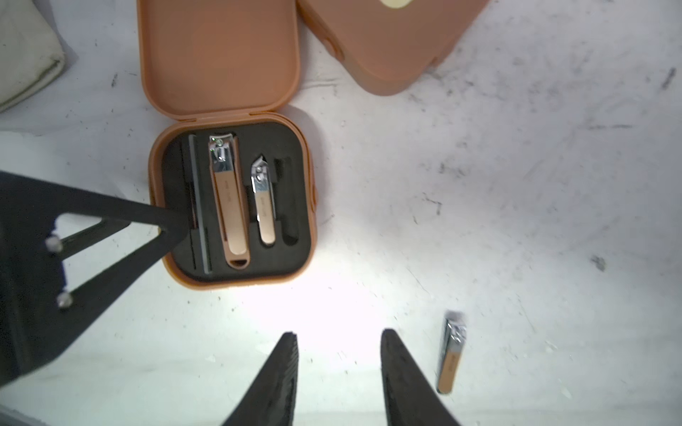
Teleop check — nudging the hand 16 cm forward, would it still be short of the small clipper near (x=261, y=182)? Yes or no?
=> no
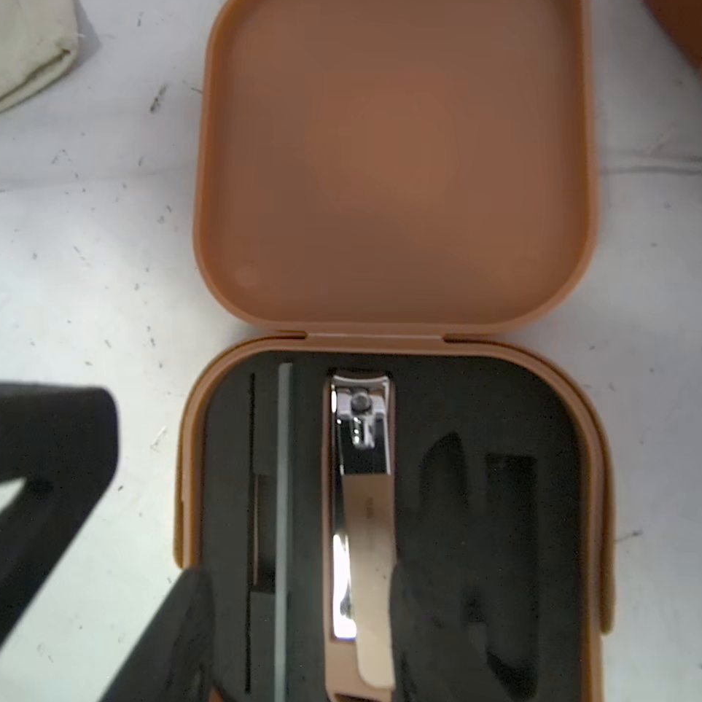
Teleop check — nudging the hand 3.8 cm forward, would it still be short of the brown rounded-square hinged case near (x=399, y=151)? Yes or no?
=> yes
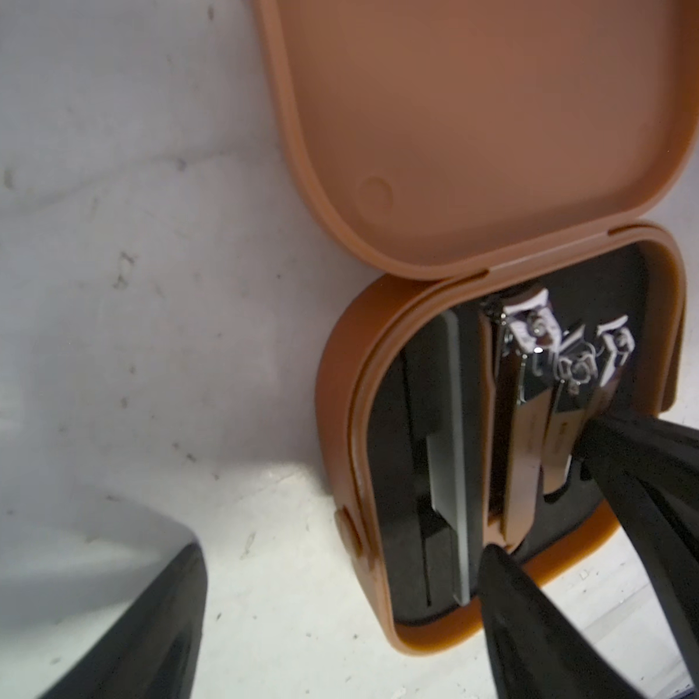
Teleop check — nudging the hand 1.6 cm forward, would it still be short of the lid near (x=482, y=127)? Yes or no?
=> yes
